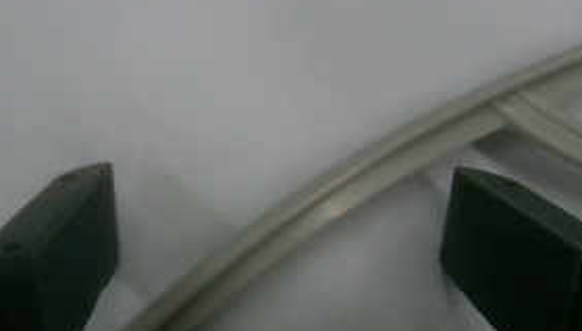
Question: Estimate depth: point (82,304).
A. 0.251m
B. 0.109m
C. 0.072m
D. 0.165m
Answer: C

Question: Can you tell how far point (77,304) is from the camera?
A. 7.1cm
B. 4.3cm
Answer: A

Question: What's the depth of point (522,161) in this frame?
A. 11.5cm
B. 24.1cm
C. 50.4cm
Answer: A

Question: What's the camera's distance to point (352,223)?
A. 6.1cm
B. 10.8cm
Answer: B

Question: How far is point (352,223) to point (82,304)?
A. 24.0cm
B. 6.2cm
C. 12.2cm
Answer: B

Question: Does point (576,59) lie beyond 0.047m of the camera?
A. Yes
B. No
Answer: A

